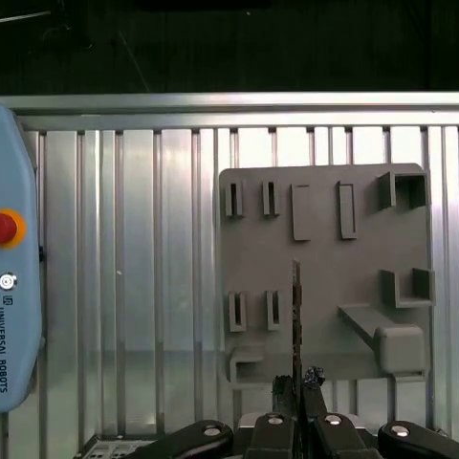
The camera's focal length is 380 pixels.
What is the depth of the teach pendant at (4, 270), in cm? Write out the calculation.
Actual size ≈ 28.7 cm
Endpoints: (4, 107), (4, 412)
Size in the image = 412 − 107 = 305 px
Distance = focal length × actual size / size in the image = 380 × 28.7 / 305 = 35.8 cm
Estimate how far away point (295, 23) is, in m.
1.167
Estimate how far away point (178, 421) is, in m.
0.382
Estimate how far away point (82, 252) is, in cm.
38.5
